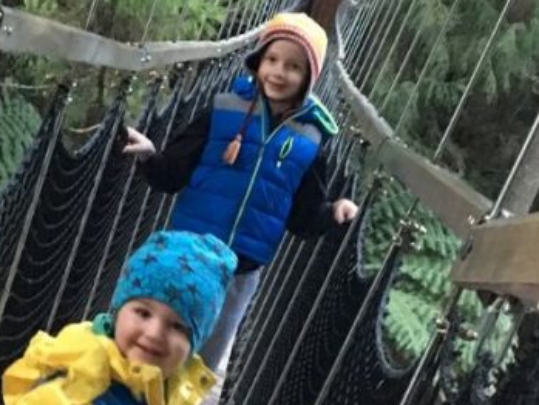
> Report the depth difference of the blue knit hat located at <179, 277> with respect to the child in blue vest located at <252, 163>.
around -1.26 meters
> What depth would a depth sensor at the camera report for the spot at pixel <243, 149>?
around 4.14 meters
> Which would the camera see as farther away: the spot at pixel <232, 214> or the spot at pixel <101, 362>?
the spot at pixel <232, 214>
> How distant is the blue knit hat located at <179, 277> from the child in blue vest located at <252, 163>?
around 1.33 meters
